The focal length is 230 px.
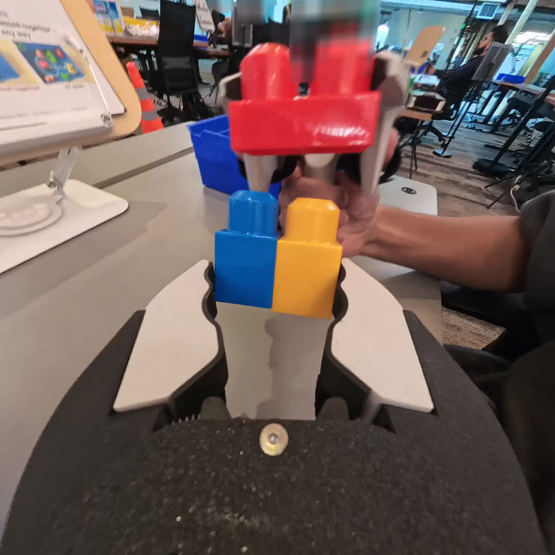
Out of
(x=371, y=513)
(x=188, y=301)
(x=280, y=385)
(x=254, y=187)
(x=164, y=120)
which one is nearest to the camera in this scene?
(x=371, y=513)

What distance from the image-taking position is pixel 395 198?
0.51 m

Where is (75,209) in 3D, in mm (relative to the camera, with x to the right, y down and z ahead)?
(-313, -106, 361)

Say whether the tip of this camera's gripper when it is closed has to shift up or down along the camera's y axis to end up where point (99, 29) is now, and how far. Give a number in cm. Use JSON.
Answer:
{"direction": "up", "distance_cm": 30.0}

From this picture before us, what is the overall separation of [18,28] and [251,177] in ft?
1.02

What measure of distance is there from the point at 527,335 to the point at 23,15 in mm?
720

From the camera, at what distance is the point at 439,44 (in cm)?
421.3

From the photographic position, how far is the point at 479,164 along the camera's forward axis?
2906 millimetres

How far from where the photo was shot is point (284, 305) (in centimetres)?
12.2

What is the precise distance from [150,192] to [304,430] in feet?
1.59

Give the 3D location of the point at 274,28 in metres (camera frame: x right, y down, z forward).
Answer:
(-0.022, -1.815, 1.699)

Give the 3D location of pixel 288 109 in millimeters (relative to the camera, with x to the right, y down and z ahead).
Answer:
(4, -71, 98)

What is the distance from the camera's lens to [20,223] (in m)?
0.32

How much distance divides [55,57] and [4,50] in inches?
1.70

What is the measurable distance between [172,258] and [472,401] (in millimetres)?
326

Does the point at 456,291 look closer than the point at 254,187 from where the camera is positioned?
No

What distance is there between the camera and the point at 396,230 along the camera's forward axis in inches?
10.87

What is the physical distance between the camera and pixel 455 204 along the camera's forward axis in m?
2.18

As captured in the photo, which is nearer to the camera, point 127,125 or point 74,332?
point 74,332

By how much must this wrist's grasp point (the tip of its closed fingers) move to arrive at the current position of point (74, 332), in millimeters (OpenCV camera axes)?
(-199, 64, 87)

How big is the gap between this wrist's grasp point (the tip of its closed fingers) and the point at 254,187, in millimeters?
56

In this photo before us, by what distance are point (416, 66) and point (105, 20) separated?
2.49m

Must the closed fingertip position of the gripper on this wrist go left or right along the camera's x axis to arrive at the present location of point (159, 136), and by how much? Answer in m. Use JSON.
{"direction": "left", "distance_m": 0.319}

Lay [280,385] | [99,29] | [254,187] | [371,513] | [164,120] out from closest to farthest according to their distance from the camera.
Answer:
[371,513], [254,187], [280,385], [99,29], [164,120]

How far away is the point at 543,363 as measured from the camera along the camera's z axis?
0.818 ft

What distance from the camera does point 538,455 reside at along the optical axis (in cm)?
21.1
